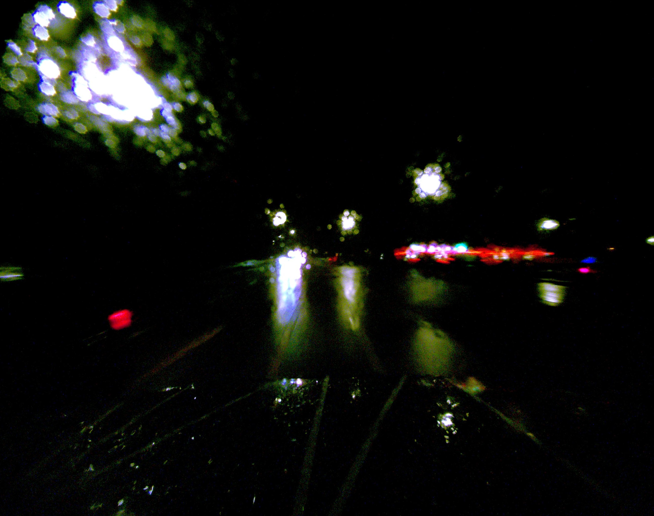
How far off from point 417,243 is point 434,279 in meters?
15.1

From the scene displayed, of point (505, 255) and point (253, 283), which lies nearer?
point (253, 283)

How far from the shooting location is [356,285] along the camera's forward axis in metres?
13.4

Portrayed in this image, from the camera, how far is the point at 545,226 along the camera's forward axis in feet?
51.2

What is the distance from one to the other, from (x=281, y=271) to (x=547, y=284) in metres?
22.2

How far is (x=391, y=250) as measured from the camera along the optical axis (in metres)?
37.6

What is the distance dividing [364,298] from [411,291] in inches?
113

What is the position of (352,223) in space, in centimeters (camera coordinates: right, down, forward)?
(506, -773, 4775)

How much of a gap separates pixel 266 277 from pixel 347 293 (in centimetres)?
1091

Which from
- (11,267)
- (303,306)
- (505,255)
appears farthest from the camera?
(505,255)

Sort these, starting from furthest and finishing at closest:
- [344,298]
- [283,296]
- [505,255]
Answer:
[505,255] → [283,296] → [344,298]

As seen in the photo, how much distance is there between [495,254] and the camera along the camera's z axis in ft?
158

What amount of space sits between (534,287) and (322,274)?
14532mm

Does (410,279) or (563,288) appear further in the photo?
(410,279)

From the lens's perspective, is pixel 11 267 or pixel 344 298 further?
pixel 11 267

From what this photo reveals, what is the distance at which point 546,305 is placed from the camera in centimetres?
778

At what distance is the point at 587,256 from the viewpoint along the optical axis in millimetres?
48587

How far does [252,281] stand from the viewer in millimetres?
16531

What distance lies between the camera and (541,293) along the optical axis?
10126mm

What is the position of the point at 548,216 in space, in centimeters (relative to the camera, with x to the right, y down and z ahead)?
(1454, -290, 1519)

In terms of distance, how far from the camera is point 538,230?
53.8ft

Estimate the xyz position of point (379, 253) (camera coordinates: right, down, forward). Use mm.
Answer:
(9037, -1250, 40799)

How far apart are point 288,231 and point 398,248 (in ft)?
116
